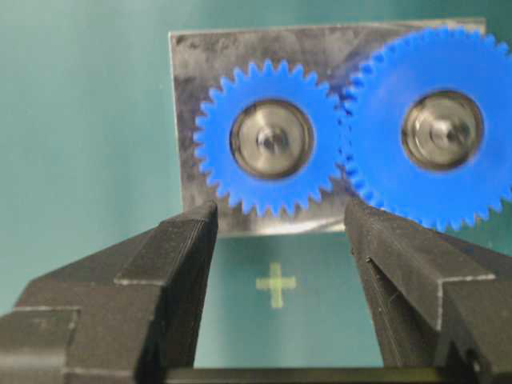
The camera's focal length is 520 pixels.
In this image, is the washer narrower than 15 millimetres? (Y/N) N
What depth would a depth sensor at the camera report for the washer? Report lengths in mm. about 214 millimetres
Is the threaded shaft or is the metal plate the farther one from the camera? the metal plate
